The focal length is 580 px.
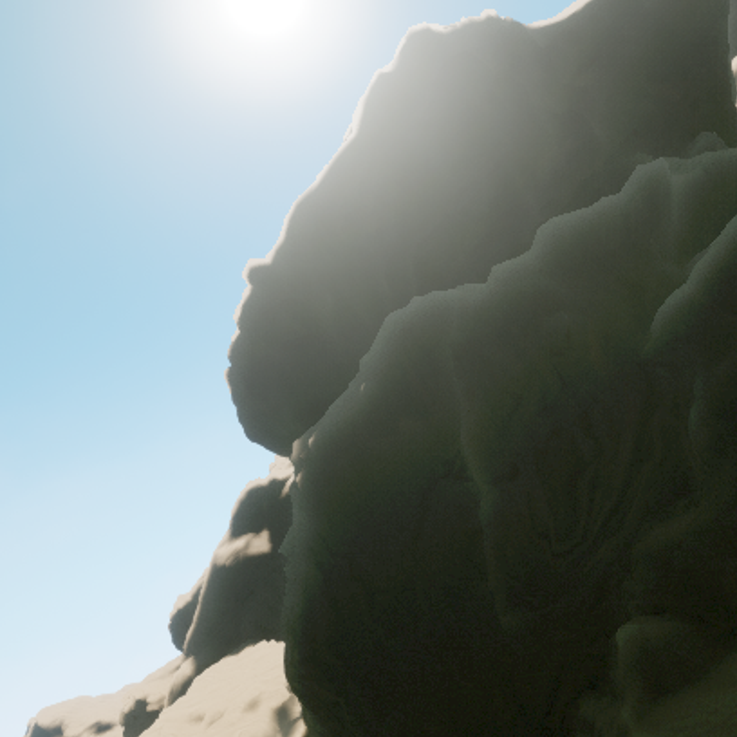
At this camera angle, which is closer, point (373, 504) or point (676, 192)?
point (373, 504)

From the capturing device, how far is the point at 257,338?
47.9 metres

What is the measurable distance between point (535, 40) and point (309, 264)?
22.2 metres

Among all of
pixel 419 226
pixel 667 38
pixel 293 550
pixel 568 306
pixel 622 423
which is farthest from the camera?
pixel 667 38

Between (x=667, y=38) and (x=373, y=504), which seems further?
(x=667, y=38)

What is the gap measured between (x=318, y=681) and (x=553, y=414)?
1212 cm

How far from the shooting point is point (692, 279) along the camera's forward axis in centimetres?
1558

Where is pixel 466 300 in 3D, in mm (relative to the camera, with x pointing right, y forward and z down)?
(3482, 20202, -2375)

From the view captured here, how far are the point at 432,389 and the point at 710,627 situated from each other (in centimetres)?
1040

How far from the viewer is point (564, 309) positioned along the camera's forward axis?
1905 centimetres

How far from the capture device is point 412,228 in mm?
36287

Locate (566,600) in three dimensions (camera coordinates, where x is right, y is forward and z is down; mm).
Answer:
(6263, 17926, 7320)

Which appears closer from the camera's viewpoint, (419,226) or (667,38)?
(419,226)

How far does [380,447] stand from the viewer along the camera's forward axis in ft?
64.7

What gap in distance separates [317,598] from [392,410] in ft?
23.7

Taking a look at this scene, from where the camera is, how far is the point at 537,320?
18.4 metres

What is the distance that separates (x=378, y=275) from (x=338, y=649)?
80.3 ft

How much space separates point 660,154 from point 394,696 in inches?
1425

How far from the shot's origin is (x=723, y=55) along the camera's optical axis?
136ft

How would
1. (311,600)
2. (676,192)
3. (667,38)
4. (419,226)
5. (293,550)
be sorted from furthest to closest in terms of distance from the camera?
(667,38) → (419,226) → (676,192) → (293,550) → (311,600)

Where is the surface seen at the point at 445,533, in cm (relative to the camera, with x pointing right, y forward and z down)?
(275, 2035, 586)

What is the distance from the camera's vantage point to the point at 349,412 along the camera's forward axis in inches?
793

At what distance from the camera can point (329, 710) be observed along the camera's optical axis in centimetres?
2051
